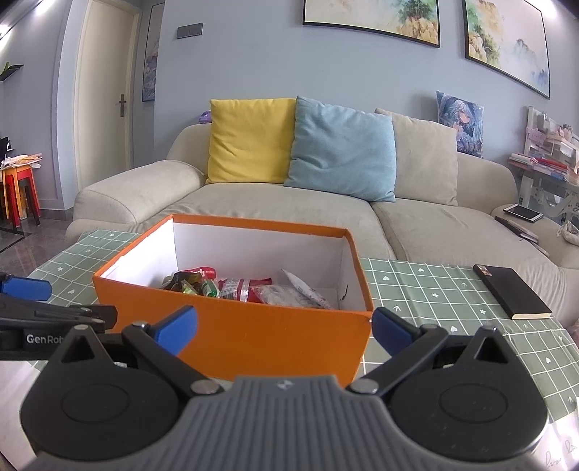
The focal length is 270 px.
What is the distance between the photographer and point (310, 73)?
1234 millimetres

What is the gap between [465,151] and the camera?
1.196 m

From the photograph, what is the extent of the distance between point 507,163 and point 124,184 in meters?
2.046

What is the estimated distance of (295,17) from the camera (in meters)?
1.103

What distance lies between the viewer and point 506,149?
3.999 ft

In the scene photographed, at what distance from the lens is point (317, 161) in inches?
40.56

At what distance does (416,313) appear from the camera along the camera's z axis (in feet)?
1.330

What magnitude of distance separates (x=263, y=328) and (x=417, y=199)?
3.460 ft

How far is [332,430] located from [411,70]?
5.377 feet

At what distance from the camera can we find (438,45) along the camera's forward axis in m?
1.040

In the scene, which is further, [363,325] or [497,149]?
[497,149]

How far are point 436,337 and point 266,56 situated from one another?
5.110 feet

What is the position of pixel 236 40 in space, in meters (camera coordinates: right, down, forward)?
(-0.272, -1.138, 1.185)

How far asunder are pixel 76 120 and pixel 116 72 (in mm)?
757

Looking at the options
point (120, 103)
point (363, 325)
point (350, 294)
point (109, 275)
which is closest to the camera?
point (363, 325)

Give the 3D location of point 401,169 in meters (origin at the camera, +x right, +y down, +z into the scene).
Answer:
(0.491, -0.316, 1.043)

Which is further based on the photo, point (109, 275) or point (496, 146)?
point (496, 146)

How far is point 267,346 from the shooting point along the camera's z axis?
245 mm

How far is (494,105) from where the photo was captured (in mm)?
1125

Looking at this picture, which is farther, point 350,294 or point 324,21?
point 324,21

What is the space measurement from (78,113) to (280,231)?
2.397 meters

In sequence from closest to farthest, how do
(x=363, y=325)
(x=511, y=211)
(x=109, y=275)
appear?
(x=363, y=325) → (x=109, y=275) → (x=511, y=211)

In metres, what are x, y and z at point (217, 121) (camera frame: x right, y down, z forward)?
(-0.306, -0.551, 1.107)
